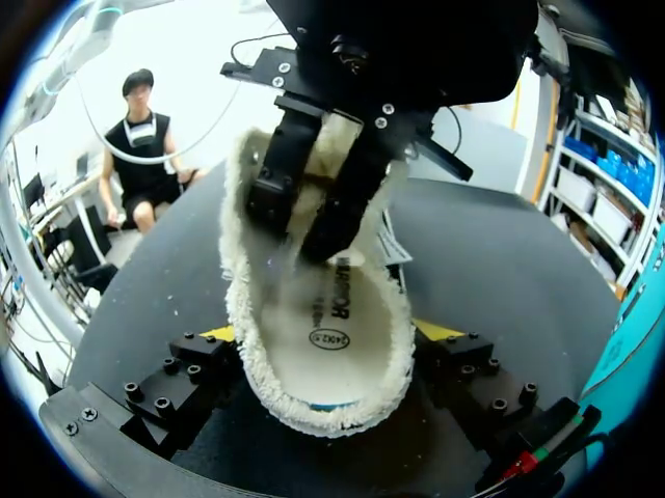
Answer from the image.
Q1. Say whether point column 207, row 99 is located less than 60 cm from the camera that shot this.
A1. no

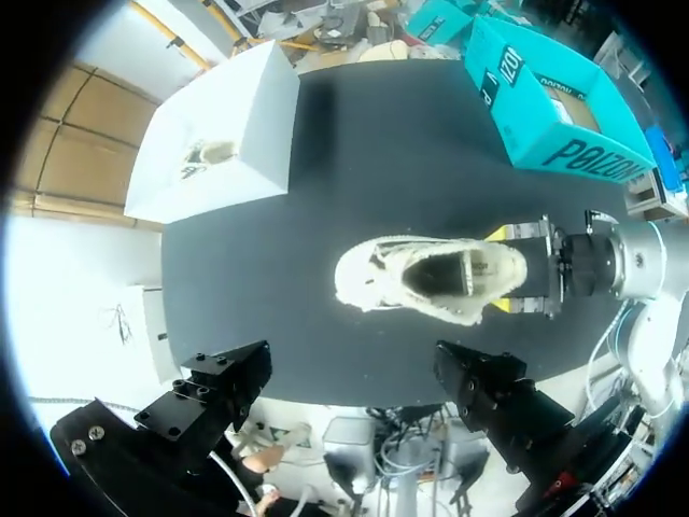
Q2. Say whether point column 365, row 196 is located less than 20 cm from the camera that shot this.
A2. no

